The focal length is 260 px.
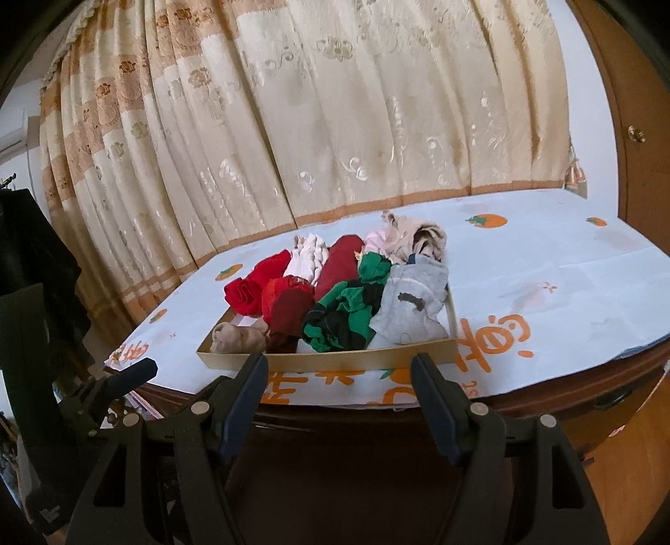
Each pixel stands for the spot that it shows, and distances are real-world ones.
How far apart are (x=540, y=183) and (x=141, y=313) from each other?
1832mm

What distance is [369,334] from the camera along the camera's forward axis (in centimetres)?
26.0

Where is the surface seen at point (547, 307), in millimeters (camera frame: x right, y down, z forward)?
(225, 20, 209)

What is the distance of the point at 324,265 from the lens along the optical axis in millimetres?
348

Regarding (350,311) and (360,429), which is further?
(350,311)

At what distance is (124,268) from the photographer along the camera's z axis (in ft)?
3.187

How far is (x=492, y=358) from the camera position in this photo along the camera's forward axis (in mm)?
193

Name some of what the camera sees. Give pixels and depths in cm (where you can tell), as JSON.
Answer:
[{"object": "bright red roll", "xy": [247, 289], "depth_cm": 36.0}, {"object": "brown wooden cabinet", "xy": [641, 168]}, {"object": "dark red roll", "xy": [289, 312], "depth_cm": 29.1}, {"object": "shallow tan drawer tray", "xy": [360, 356], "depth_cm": 22.8}]

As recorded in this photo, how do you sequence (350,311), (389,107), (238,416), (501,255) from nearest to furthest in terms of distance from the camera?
(238,416) < (350,311) < (501,255) < (389,107)

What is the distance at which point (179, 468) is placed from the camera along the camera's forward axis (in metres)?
0.045

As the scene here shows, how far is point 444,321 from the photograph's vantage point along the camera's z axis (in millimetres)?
252

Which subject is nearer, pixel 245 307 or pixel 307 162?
pixel 245 307

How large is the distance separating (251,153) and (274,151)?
6.9 centimetres

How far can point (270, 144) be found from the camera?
2.009ft

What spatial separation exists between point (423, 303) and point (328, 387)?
0.397 ft

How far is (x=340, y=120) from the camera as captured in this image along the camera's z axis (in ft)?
1.802

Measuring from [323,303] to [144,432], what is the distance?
212 mm

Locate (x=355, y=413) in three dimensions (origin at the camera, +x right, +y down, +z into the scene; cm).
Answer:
(1.5, 10.8, 20.3)
